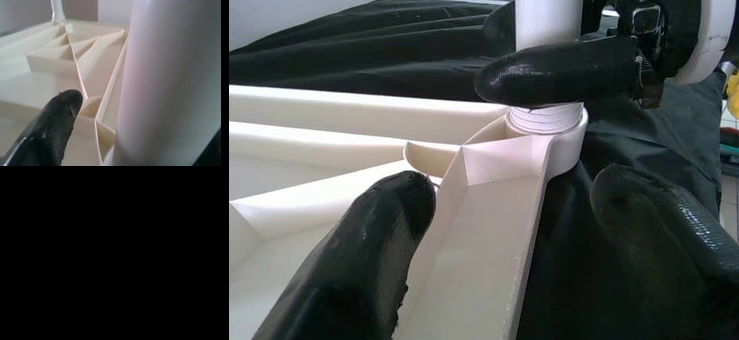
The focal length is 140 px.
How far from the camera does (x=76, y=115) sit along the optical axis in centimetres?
8.1

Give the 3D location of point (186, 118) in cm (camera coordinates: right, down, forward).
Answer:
(2.9, 1.4, 5.3)

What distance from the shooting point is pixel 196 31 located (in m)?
0.040

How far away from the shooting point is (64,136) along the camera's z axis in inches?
2.63

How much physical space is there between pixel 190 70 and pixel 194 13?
0.053 ft

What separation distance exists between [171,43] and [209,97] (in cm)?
2.3

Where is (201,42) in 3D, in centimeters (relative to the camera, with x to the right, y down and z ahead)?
(2.6, -1.1, 4.0)

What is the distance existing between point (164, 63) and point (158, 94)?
0.012m

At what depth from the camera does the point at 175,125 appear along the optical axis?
5.5cm

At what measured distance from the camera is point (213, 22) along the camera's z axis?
0.125 feet

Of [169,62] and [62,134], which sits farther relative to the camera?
[62,134]

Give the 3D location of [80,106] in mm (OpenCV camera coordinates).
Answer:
(-19, 16, 87)

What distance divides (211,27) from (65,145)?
7.3 centimetres

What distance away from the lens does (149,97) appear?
5.3 centimetres

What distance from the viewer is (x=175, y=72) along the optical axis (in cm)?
4.6

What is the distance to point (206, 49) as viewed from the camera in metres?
0.040

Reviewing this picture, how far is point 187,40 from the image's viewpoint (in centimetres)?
4.1

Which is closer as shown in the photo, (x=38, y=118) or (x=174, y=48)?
(x=174, y=48)

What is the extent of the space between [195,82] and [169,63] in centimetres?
1.0

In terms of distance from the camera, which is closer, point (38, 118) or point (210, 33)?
point (210, 33)
